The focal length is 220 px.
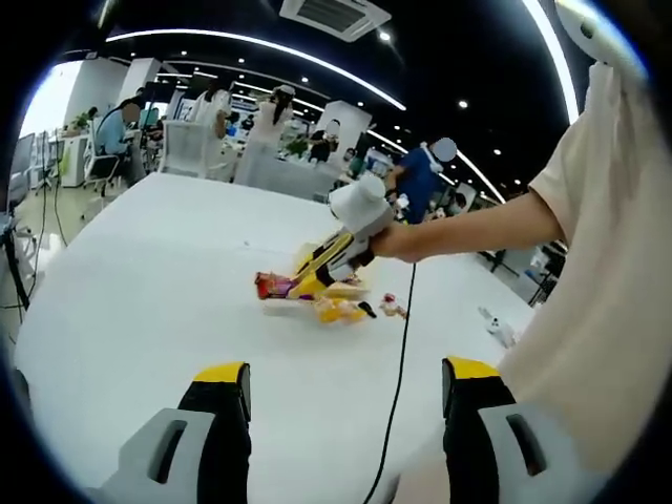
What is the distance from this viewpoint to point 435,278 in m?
0.865

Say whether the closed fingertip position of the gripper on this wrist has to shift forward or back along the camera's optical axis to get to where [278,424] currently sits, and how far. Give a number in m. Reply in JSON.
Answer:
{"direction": "forward", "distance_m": 0.080}

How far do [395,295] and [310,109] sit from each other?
20.996ft

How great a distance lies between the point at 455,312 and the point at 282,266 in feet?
1.846

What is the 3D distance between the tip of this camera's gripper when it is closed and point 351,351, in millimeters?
266

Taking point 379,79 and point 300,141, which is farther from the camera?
point 379,79

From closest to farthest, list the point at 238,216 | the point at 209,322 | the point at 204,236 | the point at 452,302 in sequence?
the point at 209,322 < the point at 204,236 < the point at 238,216 < the point at 452,302

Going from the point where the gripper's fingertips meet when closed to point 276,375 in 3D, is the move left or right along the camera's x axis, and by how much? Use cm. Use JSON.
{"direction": "left", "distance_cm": 8.8}

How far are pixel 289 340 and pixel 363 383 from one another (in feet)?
0.451

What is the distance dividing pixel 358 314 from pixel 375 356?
9.9cm

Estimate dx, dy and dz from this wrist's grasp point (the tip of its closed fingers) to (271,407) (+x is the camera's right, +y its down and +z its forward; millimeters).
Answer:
(-85, 135, 96)

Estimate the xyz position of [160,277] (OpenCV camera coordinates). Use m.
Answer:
(-0.333, 0.035, 0.306)

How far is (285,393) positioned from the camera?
248 millimetres

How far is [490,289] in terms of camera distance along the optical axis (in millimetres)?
1132

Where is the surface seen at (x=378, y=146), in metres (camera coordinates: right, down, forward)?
(0.988, -3.047, 5.460)

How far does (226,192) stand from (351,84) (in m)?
4.826

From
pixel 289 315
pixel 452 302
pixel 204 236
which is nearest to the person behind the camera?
pixel 289 315

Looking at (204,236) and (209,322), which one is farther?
(204,236)

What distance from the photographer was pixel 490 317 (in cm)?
71.8

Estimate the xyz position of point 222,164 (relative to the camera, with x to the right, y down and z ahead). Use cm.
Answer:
(-98.7, -77.4, 151.9)

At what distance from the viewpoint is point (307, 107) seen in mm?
5194

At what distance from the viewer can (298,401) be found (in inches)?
9.63

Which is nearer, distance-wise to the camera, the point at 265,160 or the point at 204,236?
the point at 204,236

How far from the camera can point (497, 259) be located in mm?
1840

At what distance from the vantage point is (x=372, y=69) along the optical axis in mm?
2959

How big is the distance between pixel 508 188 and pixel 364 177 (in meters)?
6.624

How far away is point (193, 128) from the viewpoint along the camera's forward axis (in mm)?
1118
